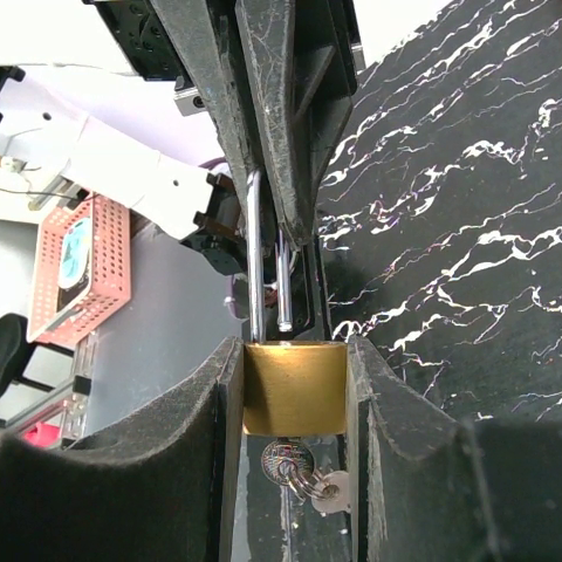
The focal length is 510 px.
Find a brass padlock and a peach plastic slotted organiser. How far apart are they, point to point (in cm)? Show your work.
Brass padlock: pixel (294, 369), depth ≈ 14.2 cm
Peach plastic slotted organiser: pixel (108, 295), depth ≈ 85.2 cm
Offset in the image plane ≈ 35.7 cm
Depth offset = 85.2 - 14.2 = 71.0 cm
Straight-line distance = √(offset in the image plane² + depth offset²) = √(35.7² + 71.0²) = 79.5 cm
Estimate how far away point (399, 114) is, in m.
0.606
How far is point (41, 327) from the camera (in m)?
0.899
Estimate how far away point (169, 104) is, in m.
0.764
